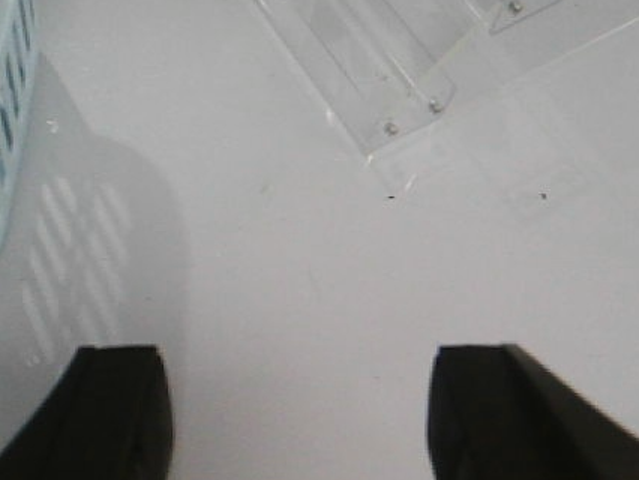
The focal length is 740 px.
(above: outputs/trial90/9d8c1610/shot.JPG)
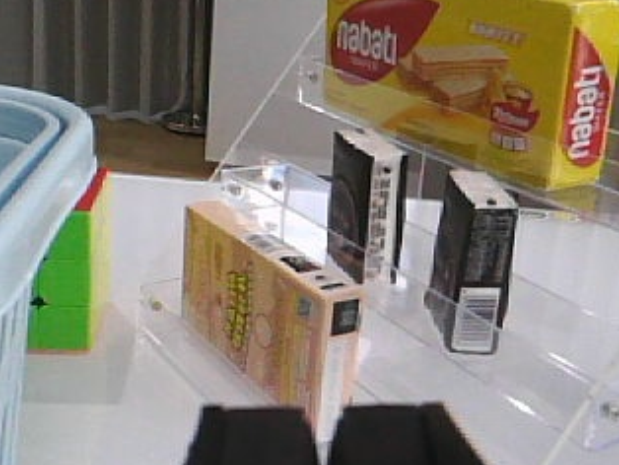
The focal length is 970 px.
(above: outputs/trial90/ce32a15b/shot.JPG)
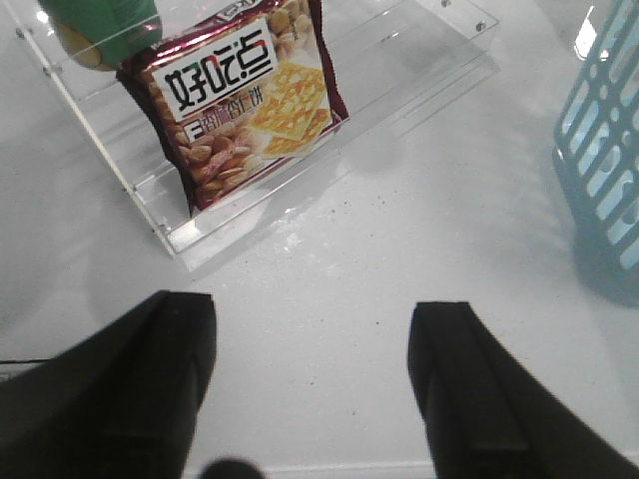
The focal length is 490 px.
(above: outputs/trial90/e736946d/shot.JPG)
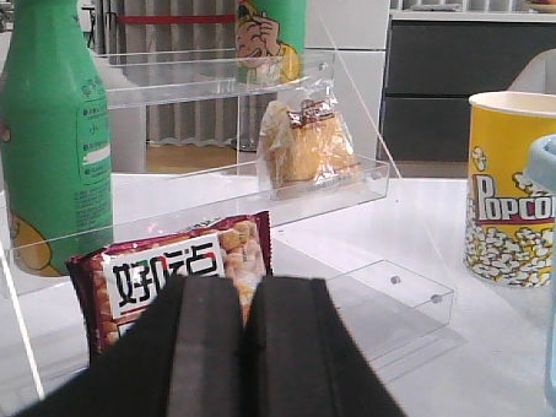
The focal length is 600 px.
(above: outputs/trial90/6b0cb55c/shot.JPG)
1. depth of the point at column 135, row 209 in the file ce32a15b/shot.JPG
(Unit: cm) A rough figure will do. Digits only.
82
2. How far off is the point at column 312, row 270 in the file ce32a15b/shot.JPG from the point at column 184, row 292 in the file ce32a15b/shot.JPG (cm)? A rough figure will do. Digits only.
13
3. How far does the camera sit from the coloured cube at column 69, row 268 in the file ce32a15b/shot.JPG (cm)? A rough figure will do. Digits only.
56
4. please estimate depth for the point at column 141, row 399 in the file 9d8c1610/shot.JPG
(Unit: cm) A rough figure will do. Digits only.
10
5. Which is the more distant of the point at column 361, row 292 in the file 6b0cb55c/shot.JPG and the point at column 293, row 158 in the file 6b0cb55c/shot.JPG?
point at column 361, row 292 in the file 6b0cb55c/shot.JPG
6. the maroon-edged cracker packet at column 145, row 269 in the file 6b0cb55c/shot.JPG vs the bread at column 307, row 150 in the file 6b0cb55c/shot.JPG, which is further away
bread
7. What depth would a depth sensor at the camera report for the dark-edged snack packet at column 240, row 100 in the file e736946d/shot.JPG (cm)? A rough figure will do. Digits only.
33
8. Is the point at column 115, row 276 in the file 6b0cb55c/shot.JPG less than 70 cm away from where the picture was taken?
yes
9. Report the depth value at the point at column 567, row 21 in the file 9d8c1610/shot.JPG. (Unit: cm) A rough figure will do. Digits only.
48
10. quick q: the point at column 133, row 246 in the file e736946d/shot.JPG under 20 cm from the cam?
no
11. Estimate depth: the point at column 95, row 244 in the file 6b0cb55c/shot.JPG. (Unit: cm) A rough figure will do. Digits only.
38
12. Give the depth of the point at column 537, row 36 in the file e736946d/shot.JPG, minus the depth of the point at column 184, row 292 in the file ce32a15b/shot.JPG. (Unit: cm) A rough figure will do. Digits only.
-12
